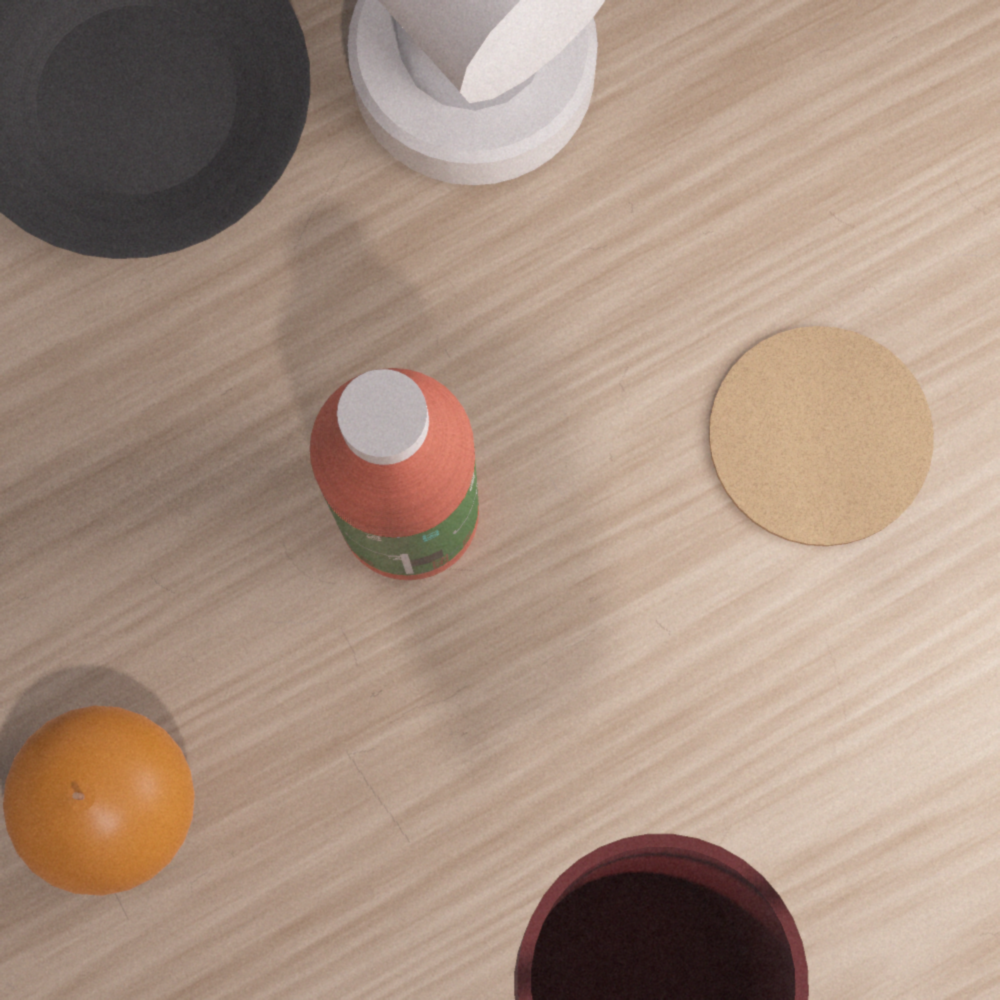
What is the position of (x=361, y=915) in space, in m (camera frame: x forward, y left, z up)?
(0.824, 0.057, -0.170)

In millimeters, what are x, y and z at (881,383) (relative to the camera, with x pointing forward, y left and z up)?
(860, -163, 50)

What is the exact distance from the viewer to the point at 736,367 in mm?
862

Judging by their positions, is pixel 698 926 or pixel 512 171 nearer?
pixel 698 926

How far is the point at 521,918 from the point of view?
0.824m

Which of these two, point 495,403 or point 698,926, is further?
point 495,403

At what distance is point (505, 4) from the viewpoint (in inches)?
28.46

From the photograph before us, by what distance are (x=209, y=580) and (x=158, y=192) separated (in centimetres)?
17.2

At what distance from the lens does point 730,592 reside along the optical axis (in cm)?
84.8

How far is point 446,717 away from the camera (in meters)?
0.839

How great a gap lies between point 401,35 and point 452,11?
0.304ft

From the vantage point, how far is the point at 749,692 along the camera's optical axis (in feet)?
2.757

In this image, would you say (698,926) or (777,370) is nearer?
(698,926)

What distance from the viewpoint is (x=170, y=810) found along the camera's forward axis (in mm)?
780

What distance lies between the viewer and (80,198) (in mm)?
872

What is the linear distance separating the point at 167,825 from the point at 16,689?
107 millimetres

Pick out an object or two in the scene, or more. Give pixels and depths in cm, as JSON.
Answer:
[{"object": "bottle", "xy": [398, 472], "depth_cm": 69.6}]

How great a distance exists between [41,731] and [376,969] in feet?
0.547
